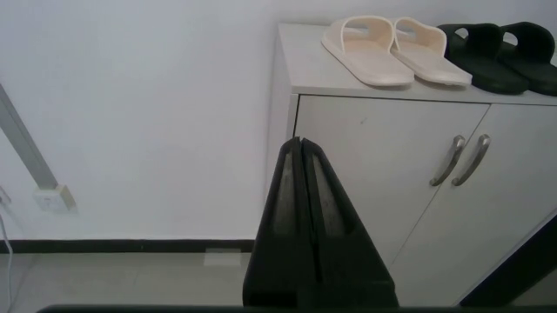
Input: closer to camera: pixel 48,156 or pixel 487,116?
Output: Pixel 487,116
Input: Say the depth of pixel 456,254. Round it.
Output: Around 50 centimeters
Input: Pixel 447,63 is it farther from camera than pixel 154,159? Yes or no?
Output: No
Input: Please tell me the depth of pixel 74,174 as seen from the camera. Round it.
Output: Around 61 centimeters
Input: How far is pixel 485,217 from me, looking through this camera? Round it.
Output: Around 44 centimeters
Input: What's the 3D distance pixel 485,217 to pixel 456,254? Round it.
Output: Around 10 centimeters
